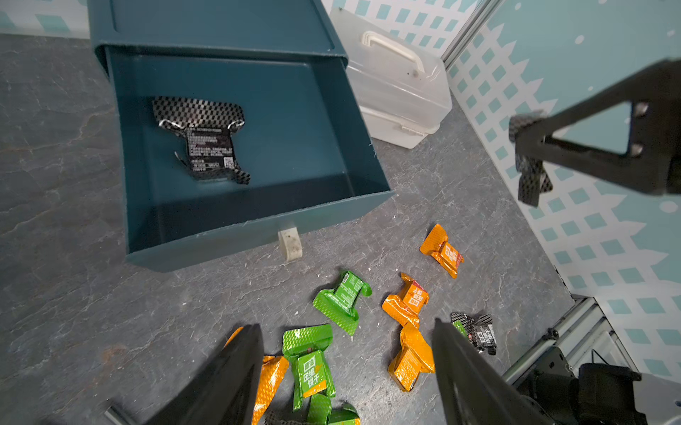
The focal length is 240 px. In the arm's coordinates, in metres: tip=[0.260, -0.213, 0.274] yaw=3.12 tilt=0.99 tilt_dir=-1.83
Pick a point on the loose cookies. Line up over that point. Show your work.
Loose cookies: pixel (342, 298)
Where the gripper would land: (275, 339)
Gap right in the picture ≈ 0.087 m
Gap up in the picture ≈ 0.051 m
Picture right, in the arm's axes = (cos(yaw), sin(yaw)) = (cos(3.12), sin(3.12)) = (-1.000, 0.022)
Picture up, in the arm's axes = (-sin(yaw), cos(yaw)) = (-0.022, -1.000)
Move = gap right × picture right + gap up × picture up = 0.087 × (-1.000, 0.022) + 0.051 × (-0.022, -1.000) = (-0.088, -0.049) m
Goal = tip + move = (0.260, -0.213) + (-0.088, -0.049) = (0.172, -0.262) m
Length of the move = √((-0.088)² + (-0.049)²) = 0.101 m
Lined up before moving (within 0.02 m)? 0.101 ≥ 0.02, so no
